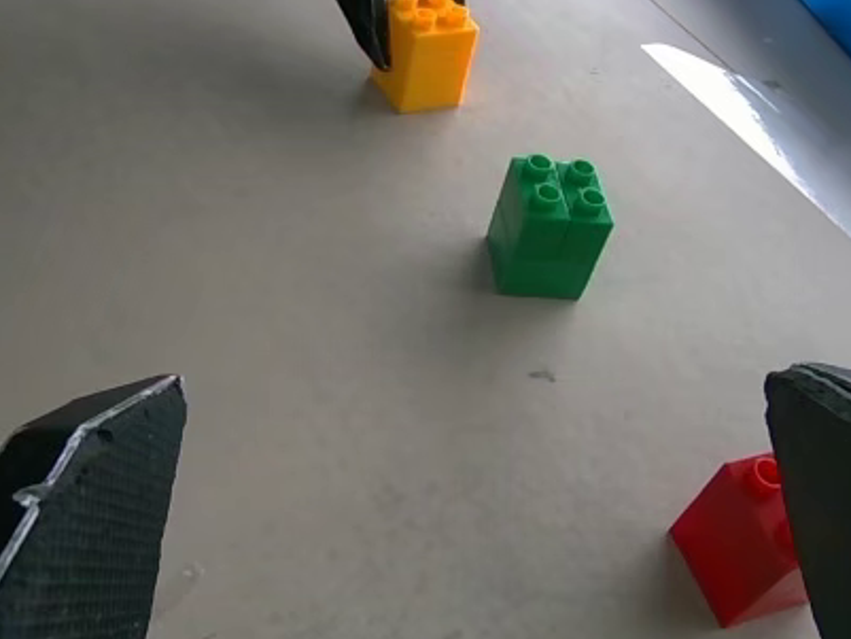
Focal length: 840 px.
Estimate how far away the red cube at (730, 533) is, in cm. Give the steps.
Real size ≈ 3.9 cm
Endpoints: (715, 471), (752, 619)
Size in the image = √((752 - 715)² + (619 - 471)²) = 153 px
Distance = focal length · real size / size in the image = 840 · 3.9 / 153 = 21.4 cm
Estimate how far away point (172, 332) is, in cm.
25.5
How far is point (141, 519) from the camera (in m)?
0.087
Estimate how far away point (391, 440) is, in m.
0.243
